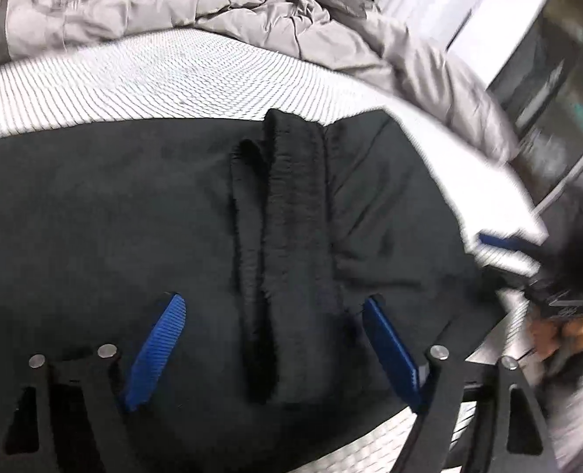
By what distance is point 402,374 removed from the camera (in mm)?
75

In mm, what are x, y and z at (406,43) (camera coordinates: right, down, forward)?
(345, -547, 590)

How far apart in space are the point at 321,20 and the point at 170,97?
547 mm

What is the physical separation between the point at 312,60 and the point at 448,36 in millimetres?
2303

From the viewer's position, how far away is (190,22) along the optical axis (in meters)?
0.413

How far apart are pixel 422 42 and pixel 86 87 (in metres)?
0.831

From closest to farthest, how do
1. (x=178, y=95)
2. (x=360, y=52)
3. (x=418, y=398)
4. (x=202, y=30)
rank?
1. (x=418, y=398)
2. (x=178, y=95)
3. (x=202, y=30)
4. (x=360, y=52)

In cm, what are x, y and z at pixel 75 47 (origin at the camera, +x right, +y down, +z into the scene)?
(-34.5, -31.0, 25.4)

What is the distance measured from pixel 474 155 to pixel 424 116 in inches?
8.10

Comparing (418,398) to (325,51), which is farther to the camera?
(325,51)

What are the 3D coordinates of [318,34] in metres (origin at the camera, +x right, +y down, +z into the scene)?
(0.076, -0.493, 0.534)

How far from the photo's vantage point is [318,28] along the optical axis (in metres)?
0.533

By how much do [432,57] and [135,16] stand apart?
77.5 cm

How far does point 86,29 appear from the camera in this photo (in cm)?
25.7

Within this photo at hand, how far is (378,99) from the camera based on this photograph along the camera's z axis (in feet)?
1.882

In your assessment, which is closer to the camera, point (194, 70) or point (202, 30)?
point (194, 70)

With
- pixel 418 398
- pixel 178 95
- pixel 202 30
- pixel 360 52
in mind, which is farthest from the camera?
pixel 360 52

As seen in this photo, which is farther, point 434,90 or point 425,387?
point 434,90

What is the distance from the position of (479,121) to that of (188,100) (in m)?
0.857

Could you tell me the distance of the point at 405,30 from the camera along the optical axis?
0.573 meters

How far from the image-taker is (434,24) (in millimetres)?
1620

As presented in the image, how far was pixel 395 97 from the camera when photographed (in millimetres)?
688

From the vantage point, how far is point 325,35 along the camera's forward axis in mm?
542
